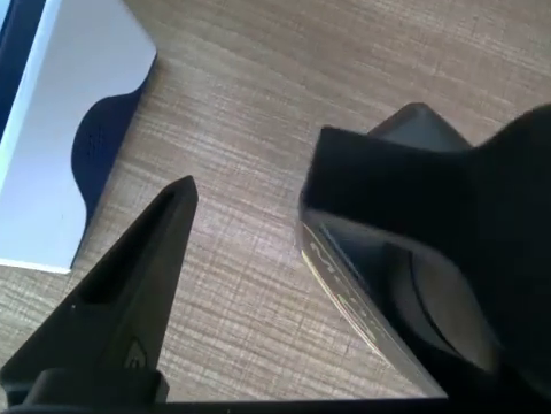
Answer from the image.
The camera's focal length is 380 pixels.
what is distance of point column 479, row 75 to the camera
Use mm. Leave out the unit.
182
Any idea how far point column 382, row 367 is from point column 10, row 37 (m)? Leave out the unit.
0.177
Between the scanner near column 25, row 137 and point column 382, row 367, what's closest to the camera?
scanner near column 25, row 137
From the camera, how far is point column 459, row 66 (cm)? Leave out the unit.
18.3
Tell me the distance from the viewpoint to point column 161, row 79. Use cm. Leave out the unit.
18.2
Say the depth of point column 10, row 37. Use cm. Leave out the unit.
11.5
